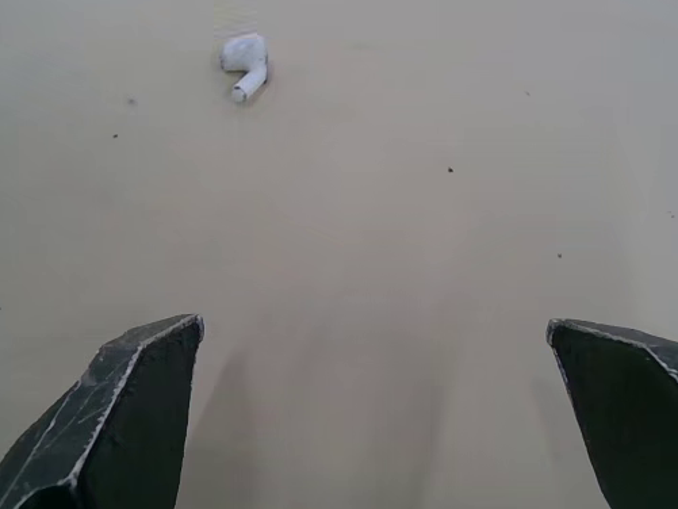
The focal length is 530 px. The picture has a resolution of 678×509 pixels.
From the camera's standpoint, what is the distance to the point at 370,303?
13.0cm

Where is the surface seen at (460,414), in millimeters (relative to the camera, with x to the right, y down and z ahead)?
(27, 35, 113)

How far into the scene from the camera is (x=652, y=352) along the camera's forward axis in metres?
0.072

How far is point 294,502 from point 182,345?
0.125 feet

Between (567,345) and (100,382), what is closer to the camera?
(100,382)

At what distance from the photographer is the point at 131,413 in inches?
2.69

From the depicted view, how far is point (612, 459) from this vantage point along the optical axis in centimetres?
8.1

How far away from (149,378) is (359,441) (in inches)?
1.99

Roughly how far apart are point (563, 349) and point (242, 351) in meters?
0.067

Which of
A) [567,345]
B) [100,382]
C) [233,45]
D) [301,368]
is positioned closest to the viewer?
[100,382]

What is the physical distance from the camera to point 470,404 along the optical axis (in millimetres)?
115

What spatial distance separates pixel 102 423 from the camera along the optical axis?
62mm

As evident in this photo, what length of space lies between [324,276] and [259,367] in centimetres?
3.0

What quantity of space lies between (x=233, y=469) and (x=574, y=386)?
0.066 m

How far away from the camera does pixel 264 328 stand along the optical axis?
123mm

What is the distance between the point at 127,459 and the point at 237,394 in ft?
0.149

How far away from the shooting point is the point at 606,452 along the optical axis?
3.24 inches

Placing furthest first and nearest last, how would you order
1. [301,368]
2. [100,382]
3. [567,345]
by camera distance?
[301,368] → [567,345] → [100,382]

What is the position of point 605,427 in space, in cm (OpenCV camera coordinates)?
(4.3, 2.8, 8.3)

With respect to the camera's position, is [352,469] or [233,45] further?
[233,45]

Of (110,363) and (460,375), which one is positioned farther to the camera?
(460,375)

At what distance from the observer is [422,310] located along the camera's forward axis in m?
0.130

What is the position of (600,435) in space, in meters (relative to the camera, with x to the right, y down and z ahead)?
(0.043, 0.030, 0.084)
